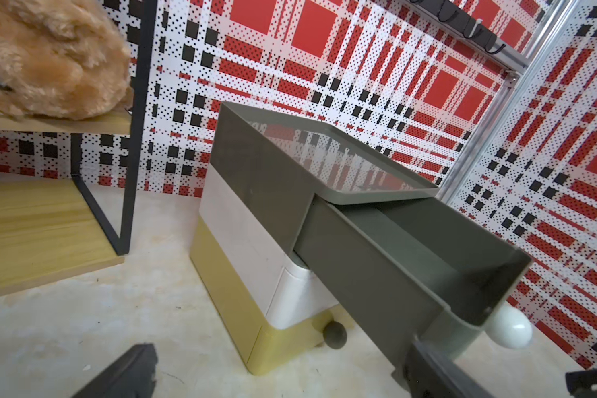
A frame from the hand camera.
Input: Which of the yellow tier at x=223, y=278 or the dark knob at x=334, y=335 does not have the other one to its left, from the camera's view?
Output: The yellow tier
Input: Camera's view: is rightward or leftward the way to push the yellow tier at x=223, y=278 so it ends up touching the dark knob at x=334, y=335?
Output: Rightward
